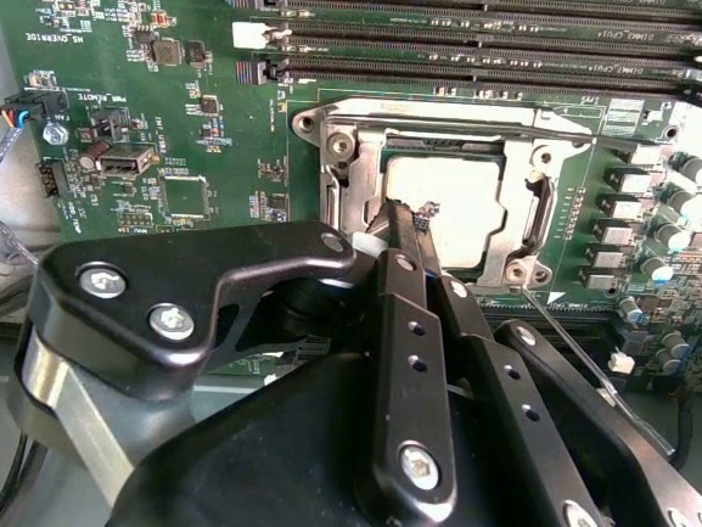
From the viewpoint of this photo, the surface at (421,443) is 67 mm away.
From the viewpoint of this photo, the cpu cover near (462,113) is 160 mm away.
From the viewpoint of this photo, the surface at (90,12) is 149 mm away.
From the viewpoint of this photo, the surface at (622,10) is 141 mm away.
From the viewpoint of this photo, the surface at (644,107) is 158 mm away.
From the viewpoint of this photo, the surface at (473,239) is 177 mm away.
